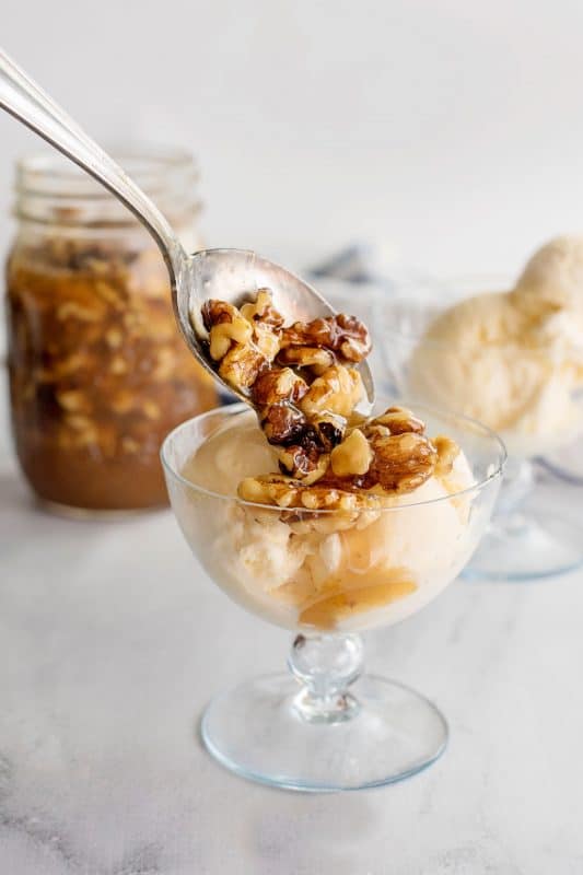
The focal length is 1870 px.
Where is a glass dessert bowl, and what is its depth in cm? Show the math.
Location: (326, 594)
Edges: (329, 788), (375, 410)
Size in pixels = sqrt((375 - 329)**2 + (788 - 410)**2) = 381 px
Actual size ~ 10.2 cm
Depth = focal length * actual size / size in pixels = 1870 * 10.2 / 381 = 50.1 cm
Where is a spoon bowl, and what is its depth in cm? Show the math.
Location: (242, 289)
Edges: (178, 282), (366, 365)
Size in pixels = sqrt((366 - 178)**2 + (365 - 282)**2) = 206 px
Actual size ~ 5.8 cm
Depth = focal length * actual size / size in pixels = 1870 * 5.8 / 206 = 52.7 cm
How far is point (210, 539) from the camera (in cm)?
49.2
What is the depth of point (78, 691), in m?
0.549
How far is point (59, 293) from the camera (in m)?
0.646
